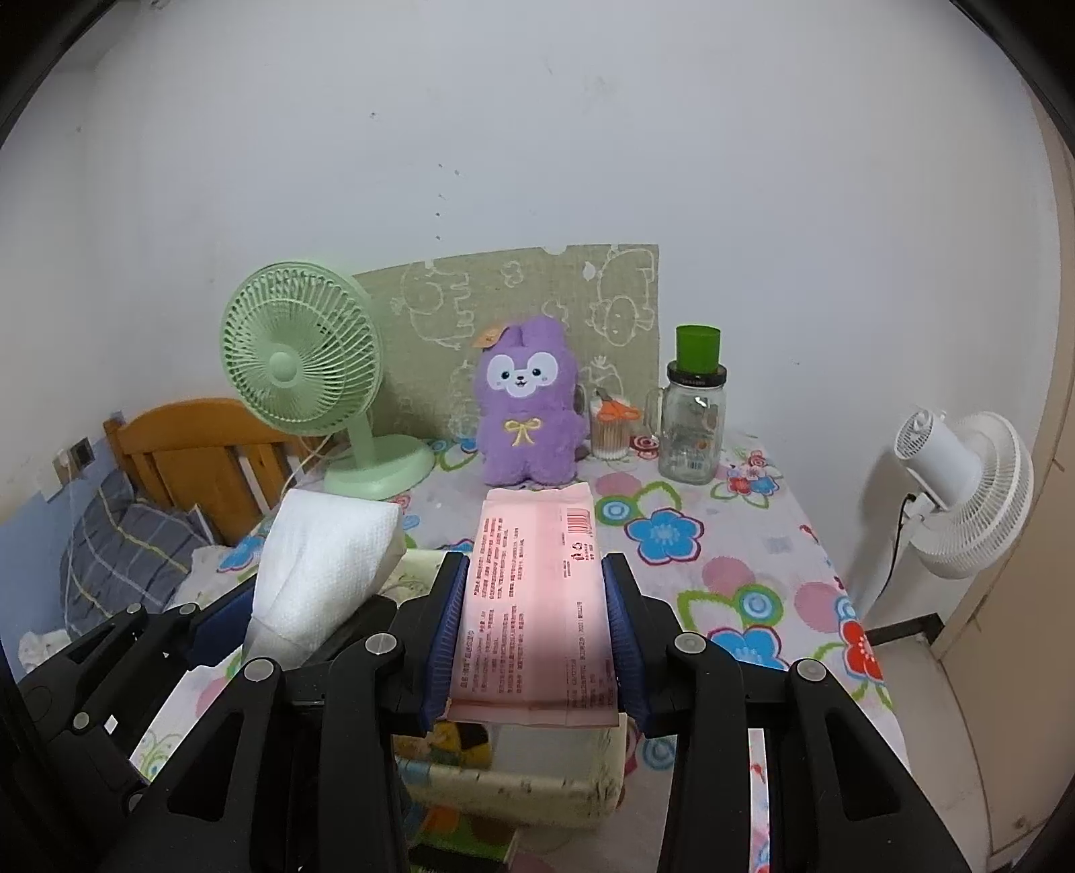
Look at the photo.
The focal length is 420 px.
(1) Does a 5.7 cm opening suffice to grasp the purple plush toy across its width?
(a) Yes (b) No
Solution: b
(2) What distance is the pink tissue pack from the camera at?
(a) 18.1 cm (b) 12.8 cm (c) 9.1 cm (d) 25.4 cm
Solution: c
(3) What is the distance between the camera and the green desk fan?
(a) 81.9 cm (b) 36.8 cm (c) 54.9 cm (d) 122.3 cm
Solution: b
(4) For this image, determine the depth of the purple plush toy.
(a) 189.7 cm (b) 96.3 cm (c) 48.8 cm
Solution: c
